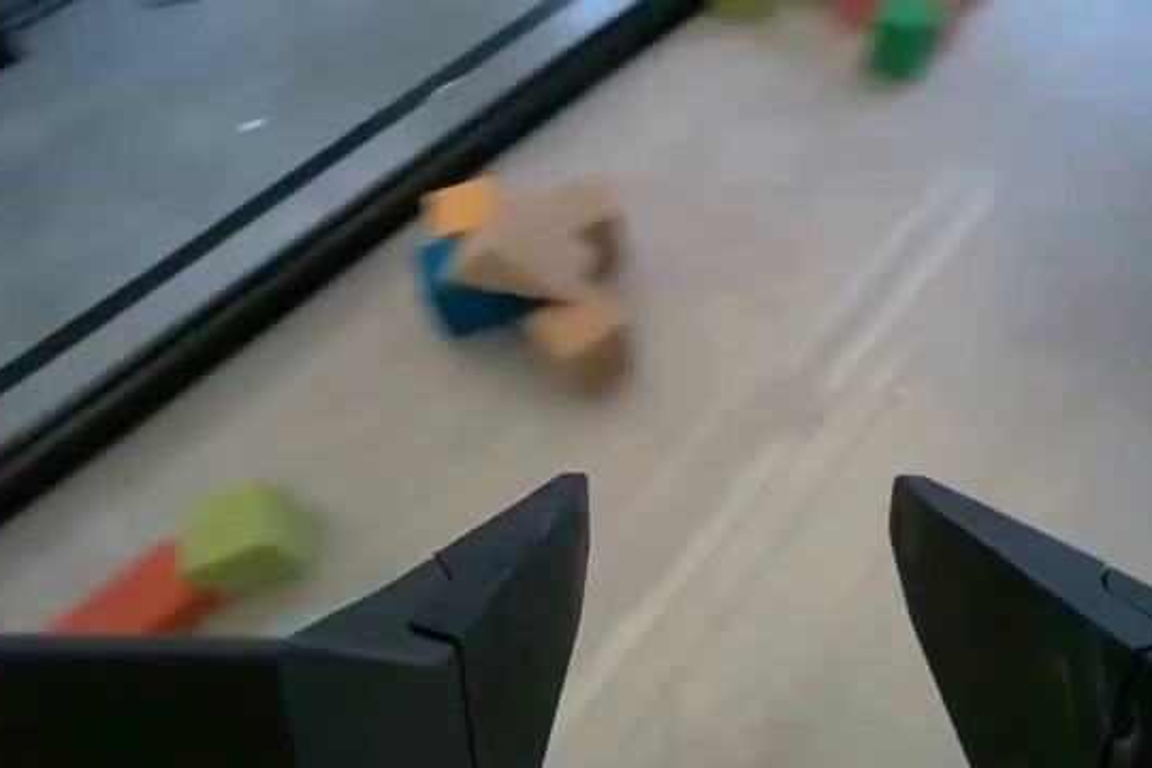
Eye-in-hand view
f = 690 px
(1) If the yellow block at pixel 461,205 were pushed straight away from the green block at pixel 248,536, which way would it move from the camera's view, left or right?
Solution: right
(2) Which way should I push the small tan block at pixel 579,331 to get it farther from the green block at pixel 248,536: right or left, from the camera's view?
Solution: right
